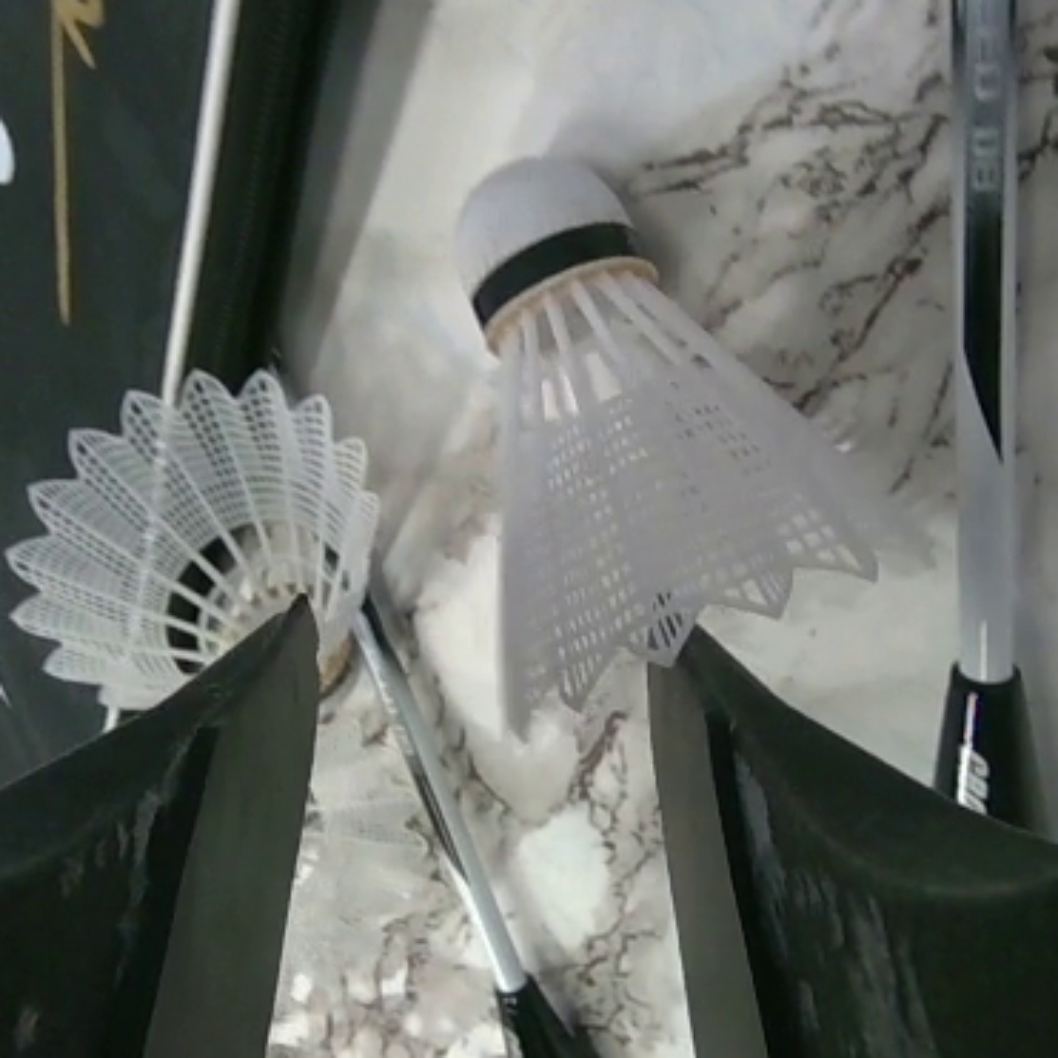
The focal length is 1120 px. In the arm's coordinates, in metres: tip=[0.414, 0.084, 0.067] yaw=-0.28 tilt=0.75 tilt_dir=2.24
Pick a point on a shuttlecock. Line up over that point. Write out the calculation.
Shuttlecock: at (648, 491)
Spot straight below the gripper: (517, 618)
Offset right in the picture ≈ 0.013 m
Offset up in the picture ≈ 0.019 m
Picture right, in the arm's axes = (cos(yaw), sin(yaw)) = (cos(-0.28), sin(-0.28)) = (0.961, -0.276)
Picture up, in the arm's axes = (-sin(yaw), cos(yaw)) = (0.276, 0.961)
Move = offset right · picture right + offset up · picture up = 0.013 · (0.961, -0.276) + 0.019 · (0.276, 0.961) = (0.018, 0.015) m
Goal = tip + move = (0.414, 0.084) + (0.018, 0.015) = (0.432, 0.099) m
Distance to move = √(0.018² + 0.015²) = 0.023 m
Lined up to begin with (within 0.02 m)? 0.023 ≥ 0.02, so no
